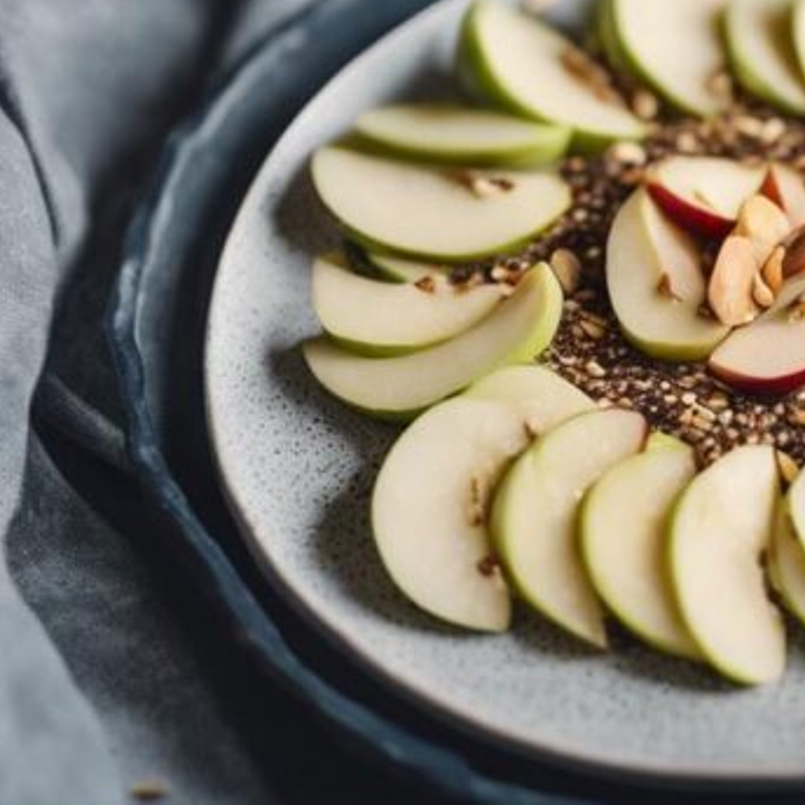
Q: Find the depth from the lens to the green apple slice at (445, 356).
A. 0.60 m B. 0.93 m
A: A
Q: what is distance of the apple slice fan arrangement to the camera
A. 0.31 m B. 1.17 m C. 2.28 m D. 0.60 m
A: D
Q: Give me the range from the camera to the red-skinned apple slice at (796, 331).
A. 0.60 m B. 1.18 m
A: A
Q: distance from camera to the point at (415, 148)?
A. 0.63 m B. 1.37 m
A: A
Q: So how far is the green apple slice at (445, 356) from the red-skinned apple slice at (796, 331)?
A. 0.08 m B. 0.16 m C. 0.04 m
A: A
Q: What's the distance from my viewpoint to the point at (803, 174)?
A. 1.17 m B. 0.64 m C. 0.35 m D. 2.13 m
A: B
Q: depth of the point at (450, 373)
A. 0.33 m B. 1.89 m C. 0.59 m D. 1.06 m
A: C
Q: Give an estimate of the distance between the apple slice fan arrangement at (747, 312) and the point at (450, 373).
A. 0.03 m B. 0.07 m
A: B
